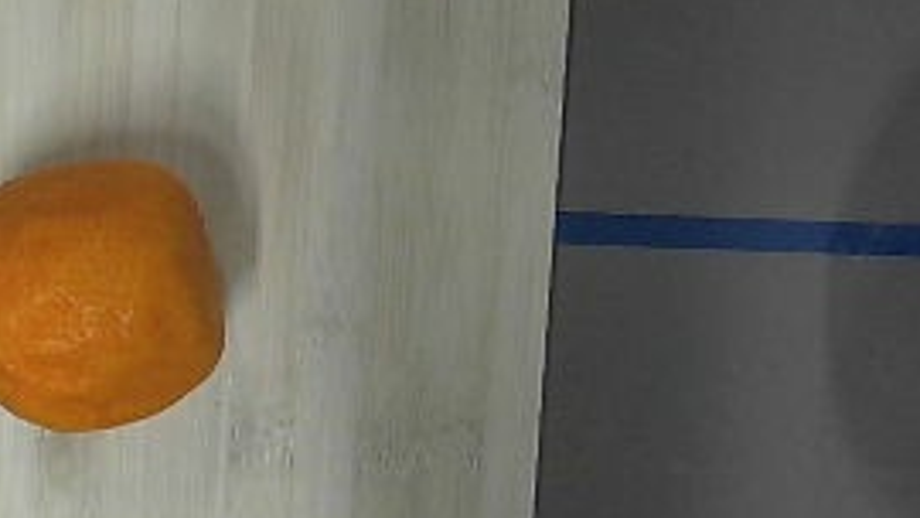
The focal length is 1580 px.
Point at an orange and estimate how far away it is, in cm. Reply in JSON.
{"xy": [90, 294], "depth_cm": 41.2}
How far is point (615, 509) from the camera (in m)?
0.49
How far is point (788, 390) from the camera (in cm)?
48.5
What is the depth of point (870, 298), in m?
0.48
